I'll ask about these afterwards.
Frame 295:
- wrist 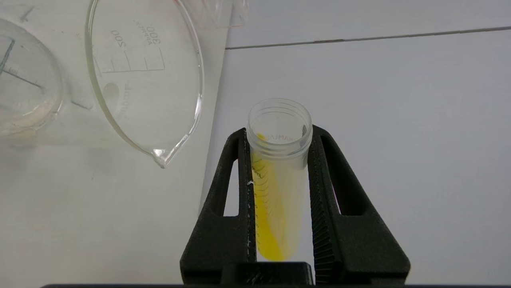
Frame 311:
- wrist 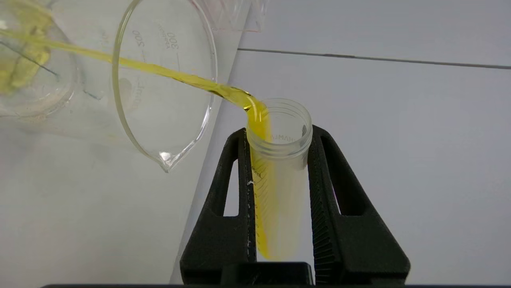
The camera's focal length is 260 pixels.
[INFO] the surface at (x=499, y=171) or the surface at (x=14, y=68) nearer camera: the surface at (x=14, y=68)
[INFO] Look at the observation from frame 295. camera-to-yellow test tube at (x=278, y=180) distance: 10.1cm
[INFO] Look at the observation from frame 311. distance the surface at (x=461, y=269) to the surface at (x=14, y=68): 44.6cm
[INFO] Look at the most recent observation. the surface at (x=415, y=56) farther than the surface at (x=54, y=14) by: 23.0cm
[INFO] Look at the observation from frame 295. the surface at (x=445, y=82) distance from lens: 34.9cm
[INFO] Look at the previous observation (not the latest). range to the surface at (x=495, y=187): 30.3cm
